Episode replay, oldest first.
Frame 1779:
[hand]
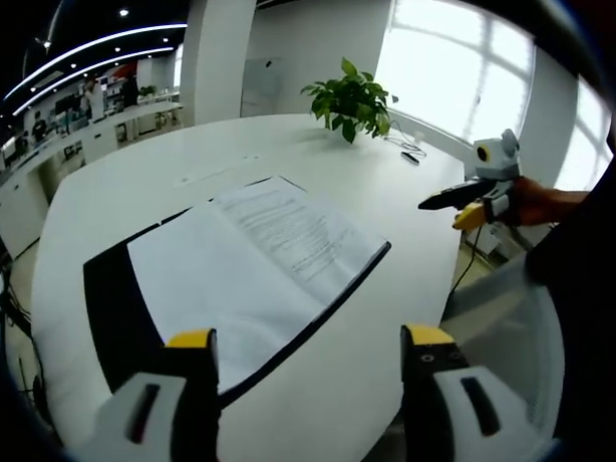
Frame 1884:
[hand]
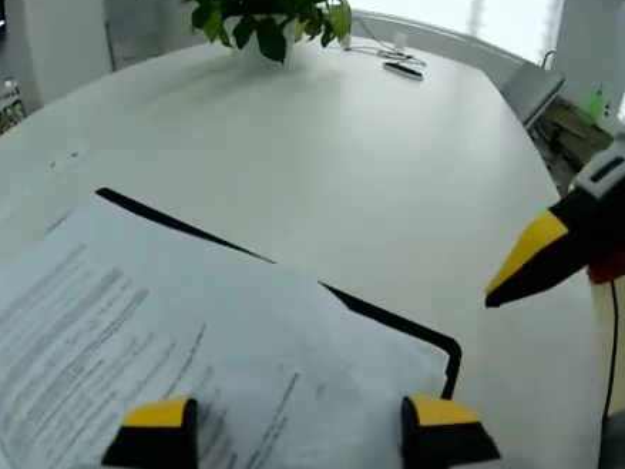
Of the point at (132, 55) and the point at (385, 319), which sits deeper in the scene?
The point at (132, 55).
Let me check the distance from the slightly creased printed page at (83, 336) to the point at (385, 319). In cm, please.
Approx. 17.2 cm.
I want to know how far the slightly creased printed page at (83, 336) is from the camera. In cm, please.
Approx. 12.3 cm.
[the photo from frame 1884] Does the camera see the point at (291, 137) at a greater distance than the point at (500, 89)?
No.
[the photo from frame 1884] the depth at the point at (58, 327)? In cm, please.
Approx. 12.4 cm.
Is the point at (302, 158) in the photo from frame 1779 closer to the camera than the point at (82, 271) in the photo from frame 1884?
No.
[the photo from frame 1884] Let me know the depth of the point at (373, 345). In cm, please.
Approx. 13.5 cm.
